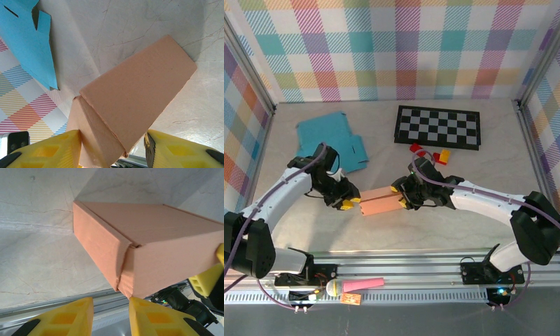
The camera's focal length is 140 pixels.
What is the full left/right, up/down, forward/back move of the jaws toward the box located at x=136, y=101? Answer in a sentence. -> The three-part move needed to put the fingertips on the box located at x=136, y=101 is 15 millimeters to the right, 26 millimeters up and 3 millimeters forward.
